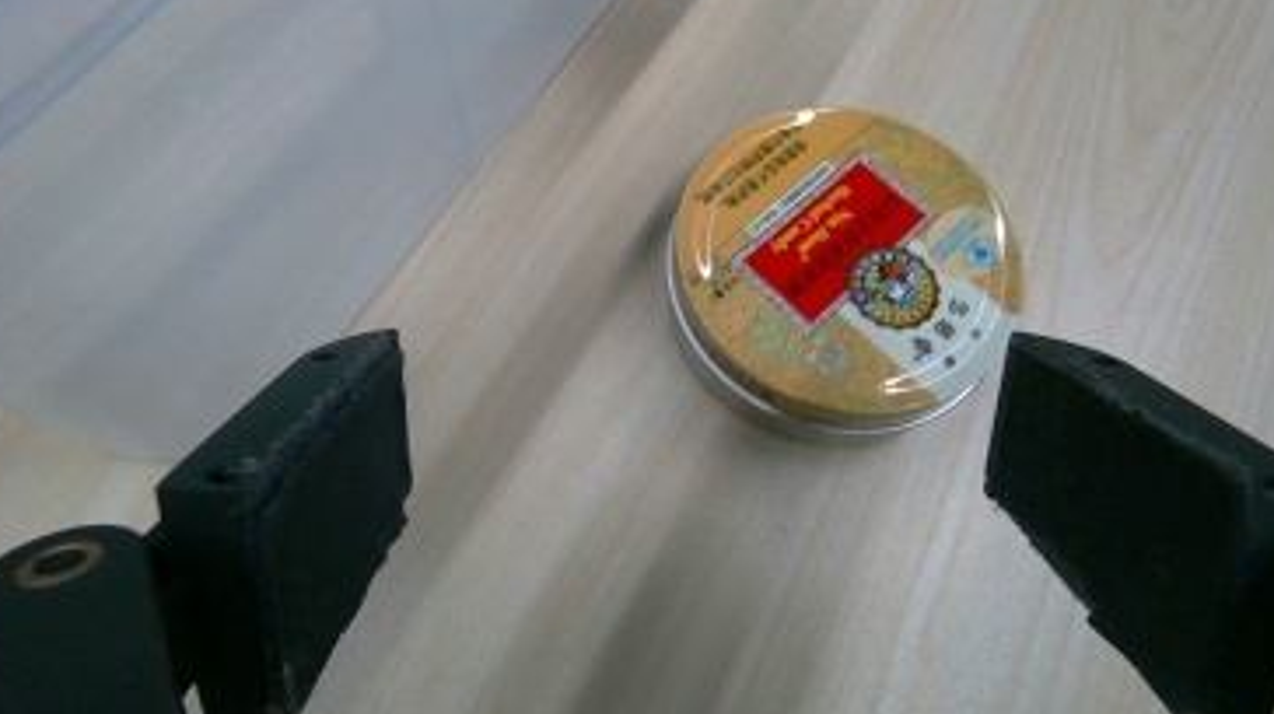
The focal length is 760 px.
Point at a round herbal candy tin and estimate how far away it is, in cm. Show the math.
Position in the image: (848, 274)
Edges: (670, 273), (1020, 273)
Apparent size = 1020 - 670 = 350 px
True size ≈ 7.0 cm
Distance = focal length × true size / apparent size = 760 × 7.0 / 350 = 15.2 cm
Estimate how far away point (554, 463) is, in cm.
15.6
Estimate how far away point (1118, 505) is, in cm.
7.6
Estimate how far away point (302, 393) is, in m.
0.079
